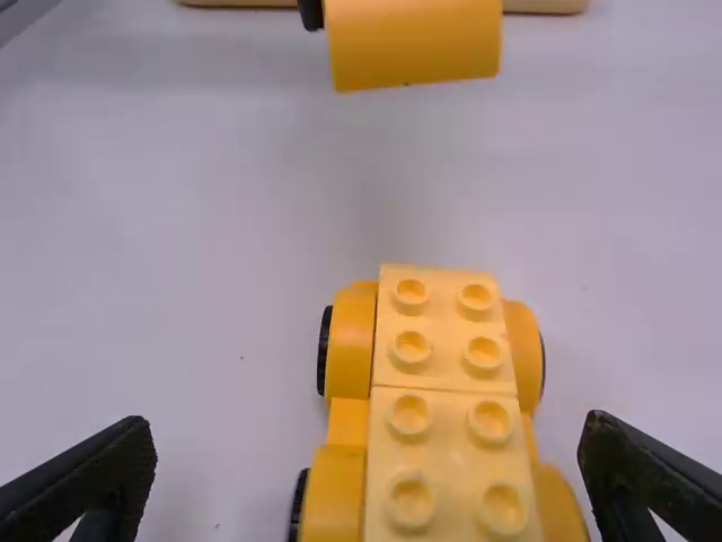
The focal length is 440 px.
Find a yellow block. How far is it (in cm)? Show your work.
Pixel: (385, 42)
Edges: (329, 45), (500, 45)
Apparent size = 500 - 329 = 171 px
Real size: about 3.2 cm
Distance from the camera = focal length * real size / apparent size = 440 * 3.2 / 171 = 8.2 cm
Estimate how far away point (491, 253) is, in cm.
18.2
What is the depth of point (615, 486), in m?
0.082
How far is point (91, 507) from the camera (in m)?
0.075
